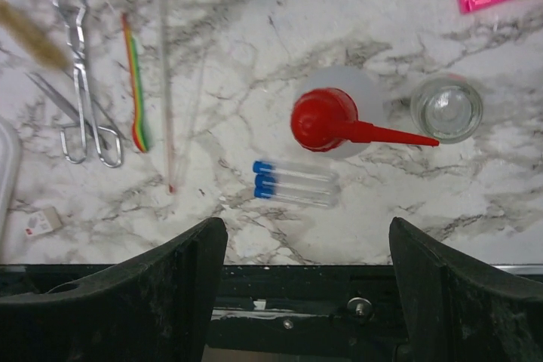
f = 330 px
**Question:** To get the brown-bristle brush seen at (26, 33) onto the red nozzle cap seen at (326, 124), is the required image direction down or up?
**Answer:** down

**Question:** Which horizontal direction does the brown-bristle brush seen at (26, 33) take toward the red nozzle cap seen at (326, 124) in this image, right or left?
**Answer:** right

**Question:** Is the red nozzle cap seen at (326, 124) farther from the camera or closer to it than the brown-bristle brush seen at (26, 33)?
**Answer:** closer

